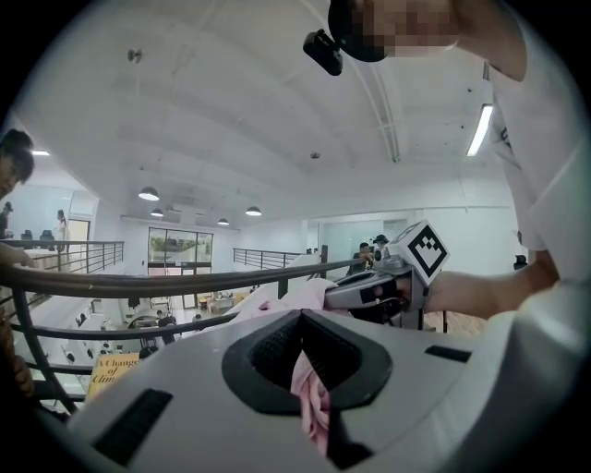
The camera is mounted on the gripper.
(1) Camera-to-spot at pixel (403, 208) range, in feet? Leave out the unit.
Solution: 9.0
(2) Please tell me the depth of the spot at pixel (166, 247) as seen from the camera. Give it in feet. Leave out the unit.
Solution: 14.5
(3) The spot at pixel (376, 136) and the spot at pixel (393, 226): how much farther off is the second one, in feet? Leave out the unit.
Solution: 5.4
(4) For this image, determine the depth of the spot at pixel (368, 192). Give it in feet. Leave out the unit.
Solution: 10.5
